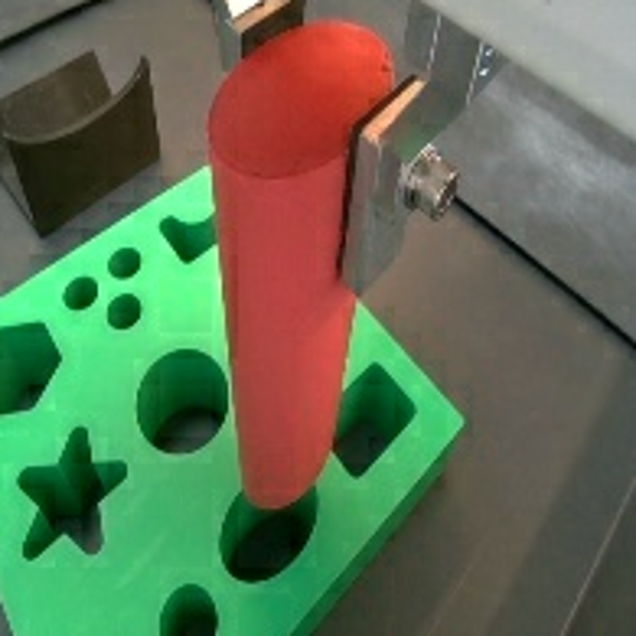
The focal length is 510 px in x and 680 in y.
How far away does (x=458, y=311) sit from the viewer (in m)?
0.399

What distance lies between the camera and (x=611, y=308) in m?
0.401

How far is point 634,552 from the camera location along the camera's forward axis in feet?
0.977

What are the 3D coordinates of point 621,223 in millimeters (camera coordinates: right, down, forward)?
(229, -54, 401)

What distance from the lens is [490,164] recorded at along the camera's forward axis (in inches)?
17.41

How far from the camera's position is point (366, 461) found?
32.8cm

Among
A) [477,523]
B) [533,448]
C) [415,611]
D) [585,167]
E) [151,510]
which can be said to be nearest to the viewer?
[151,510]

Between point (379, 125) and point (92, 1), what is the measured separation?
59.0 cm

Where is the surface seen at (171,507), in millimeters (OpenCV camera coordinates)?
(-75, 72, 256)

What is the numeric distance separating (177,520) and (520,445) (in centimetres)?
22.5

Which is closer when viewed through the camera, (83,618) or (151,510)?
(83,618)

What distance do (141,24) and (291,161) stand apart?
538mm

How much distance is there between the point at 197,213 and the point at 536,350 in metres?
0.258

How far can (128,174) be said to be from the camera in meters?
0.439

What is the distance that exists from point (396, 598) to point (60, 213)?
33.2 cm

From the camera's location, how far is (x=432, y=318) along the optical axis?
1.292ft

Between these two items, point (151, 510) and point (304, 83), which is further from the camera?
point (151, 510)

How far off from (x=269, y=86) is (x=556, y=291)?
14.02 inches

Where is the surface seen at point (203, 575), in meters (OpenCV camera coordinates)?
(-0.055, 0.093, 0.242)

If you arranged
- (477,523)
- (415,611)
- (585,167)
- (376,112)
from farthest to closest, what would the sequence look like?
(585,167) > (477,523) > (415,611) > (376,112)

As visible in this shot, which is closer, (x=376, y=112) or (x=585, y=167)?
(x=376, y=112)

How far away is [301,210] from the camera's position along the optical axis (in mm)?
119

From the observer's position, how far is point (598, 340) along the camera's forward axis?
396mm
